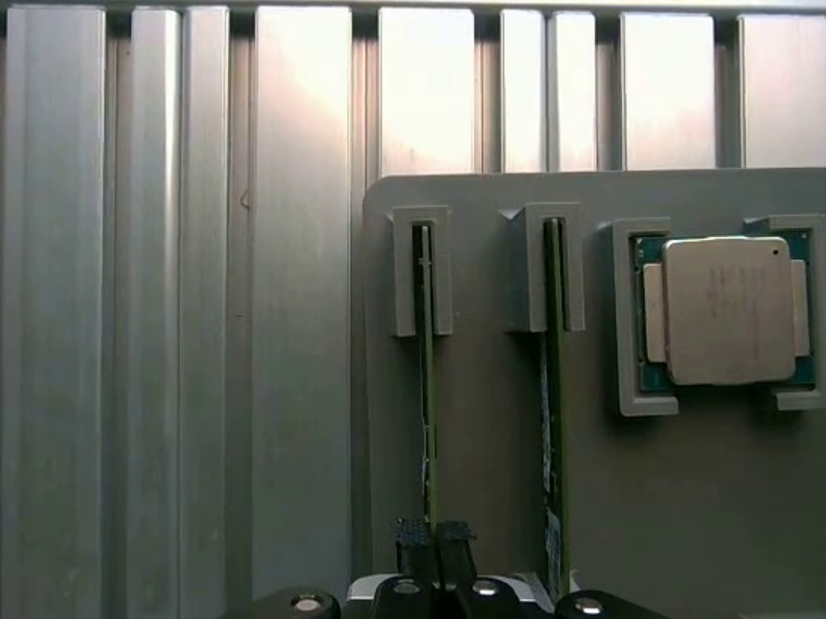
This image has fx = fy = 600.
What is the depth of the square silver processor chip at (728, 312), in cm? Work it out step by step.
Actual size ≈ 4.3 cm
Endpoints: (726, 237), (731, 383)
Size in the image = sqrt((731 - 726)^2 + (383 - 237)^2) = 146 px
Depth = focal length * actual size / size in the image = 600 * 4.3 / 146 = 17.7 cm
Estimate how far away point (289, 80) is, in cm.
19.2
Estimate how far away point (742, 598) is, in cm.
18.4
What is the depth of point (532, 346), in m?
0.18
